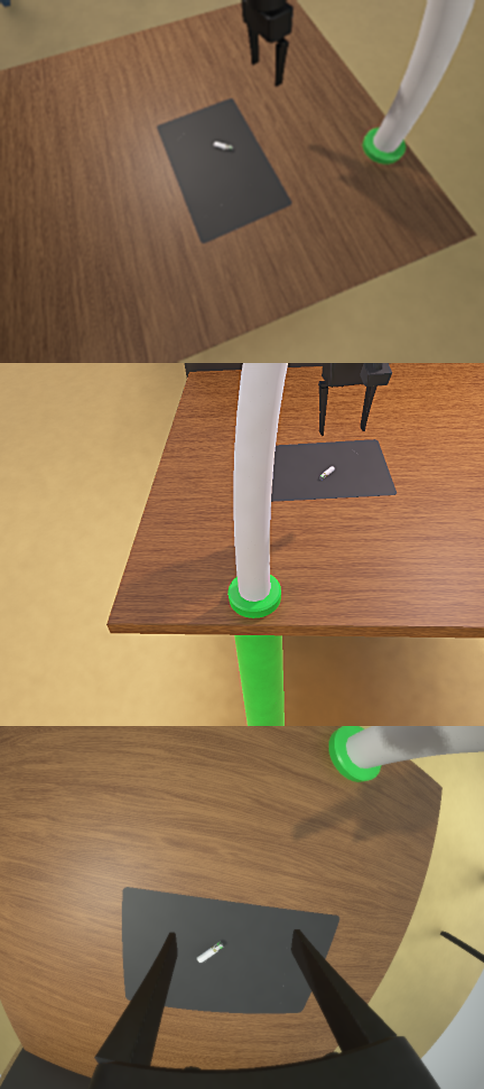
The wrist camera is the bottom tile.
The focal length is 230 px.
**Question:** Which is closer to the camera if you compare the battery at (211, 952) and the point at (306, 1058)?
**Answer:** The battery at (211, 952)

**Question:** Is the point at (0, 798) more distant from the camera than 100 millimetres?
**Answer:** Yes

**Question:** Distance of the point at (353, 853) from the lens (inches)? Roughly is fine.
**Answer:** 13 inches

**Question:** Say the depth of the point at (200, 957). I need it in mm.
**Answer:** 334 millimetres

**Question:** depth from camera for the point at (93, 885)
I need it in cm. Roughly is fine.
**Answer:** 28 centimetres

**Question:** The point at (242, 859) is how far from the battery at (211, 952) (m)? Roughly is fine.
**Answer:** 0.14 metres

